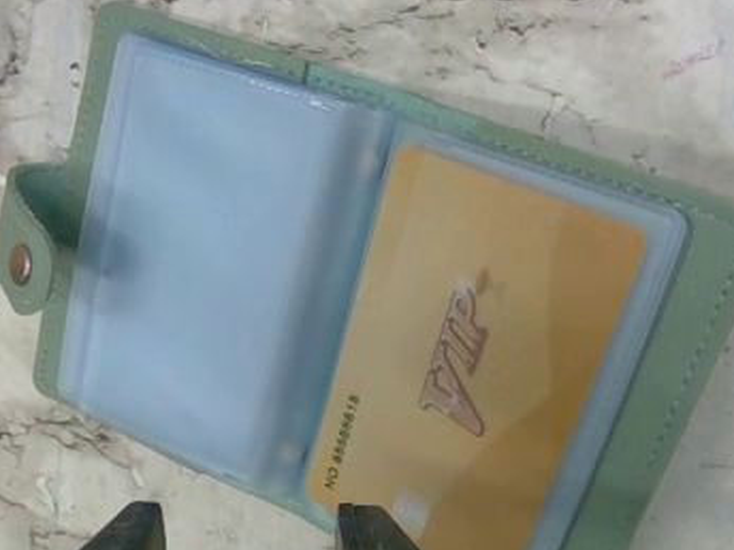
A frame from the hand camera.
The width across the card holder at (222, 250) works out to 10 centimeters.
